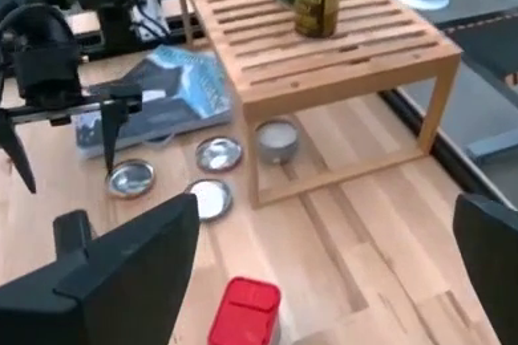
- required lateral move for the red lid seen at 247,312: left
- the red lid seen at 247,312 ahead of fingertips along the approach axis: 18.1 cm
